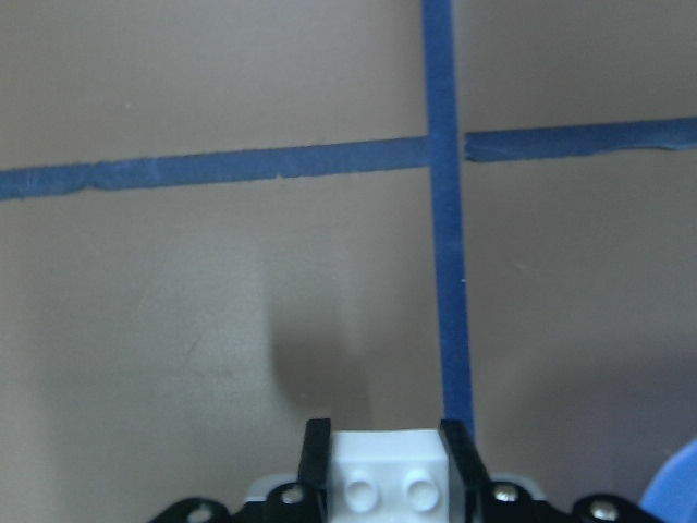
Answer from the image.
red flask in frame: NO
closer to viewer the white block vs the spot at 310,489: The spot at 310,489
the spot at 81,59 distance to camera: 7.0 in
